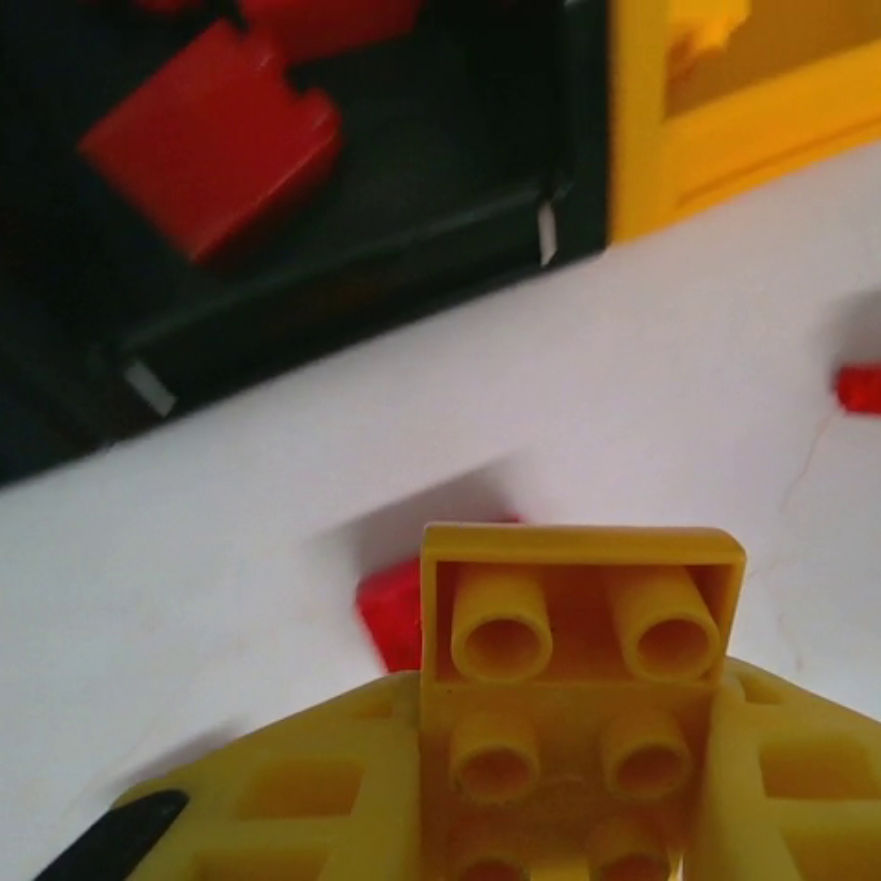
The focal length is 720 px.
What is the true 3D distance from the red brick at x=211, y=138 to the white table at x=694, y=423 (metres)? My estimate is 0.143 metres.
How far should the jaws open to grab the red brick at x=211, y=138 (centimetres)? About 4.1 centimetres.
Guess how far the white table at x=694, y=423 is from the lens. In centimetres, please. I'd say 21.4 centimetres.
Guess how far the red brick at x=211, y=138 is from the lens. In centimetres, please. Its depth is about 14.8 centimetres.
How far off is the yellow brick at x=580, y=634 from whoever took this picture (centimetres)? About 7.3 centimetres.
